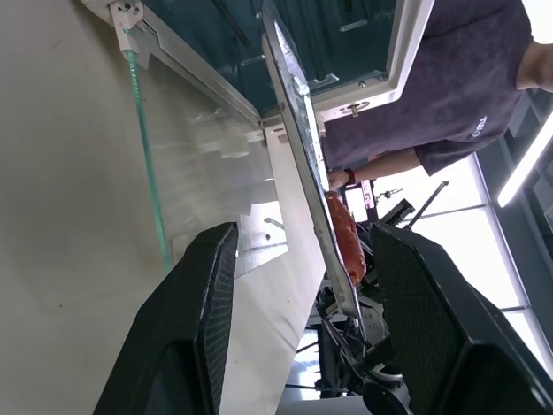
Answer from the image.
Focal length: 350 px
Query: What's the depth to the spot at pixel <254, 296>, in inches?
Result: 12.8 in.
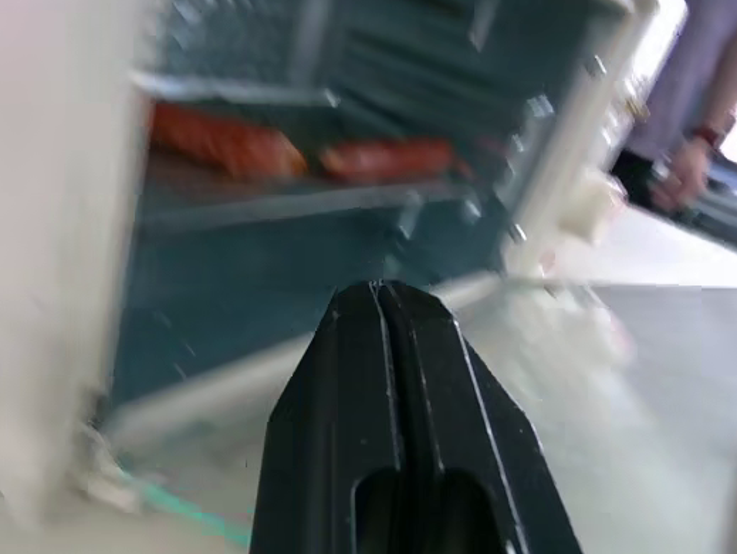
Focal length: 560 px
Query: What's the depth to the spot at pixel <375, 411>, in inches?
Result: 2.5 in.
